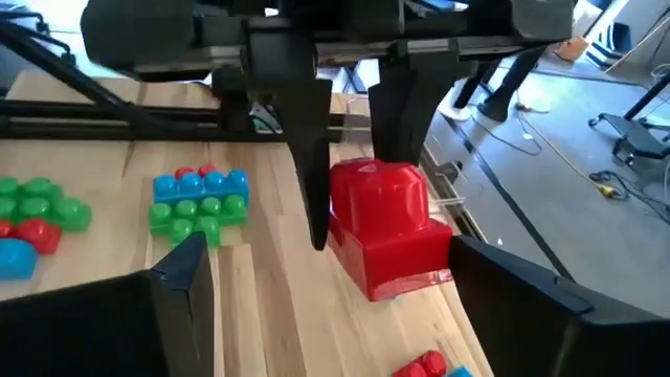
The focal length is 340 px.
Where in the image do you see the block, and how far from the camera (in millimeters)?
(387, 226), 112 millimeters

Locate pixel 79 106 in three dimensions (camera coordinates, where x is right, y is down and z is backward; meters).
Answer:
(-0.430, -0.136, -0.551)

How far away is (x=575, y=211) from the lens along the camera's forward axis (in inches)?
88.12

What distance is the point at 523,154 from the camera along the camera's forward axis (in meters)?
2.565

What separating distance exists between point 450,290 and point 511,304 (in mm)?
472

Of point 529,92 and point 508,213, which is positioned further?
point 529,92

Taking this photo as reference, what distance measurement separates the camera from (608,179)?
2641mm

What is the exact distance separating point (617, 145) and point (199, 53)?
382.9 cm

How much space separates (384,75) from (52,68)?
0.504 metres

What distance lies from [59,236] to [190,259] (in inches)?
17.87

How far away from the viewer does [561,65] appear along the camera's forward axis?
422.4 cm

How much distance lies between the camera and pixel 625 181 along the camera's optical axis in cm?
267.9

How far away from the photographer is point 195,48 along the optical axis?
0.364ft

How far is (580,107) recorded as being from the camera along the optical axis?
138.00 inches

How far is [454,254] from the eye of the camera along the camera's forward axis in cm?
10.6

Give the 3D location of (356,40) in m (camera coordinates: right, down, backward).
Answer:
(0.005, -0.055, -0.126)

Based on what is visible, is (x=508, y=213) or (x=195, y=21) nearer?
(x=195, y=21)

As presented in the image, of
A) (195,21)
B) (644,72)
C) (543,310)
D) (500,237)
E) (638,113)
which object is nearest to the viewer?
(543,310)
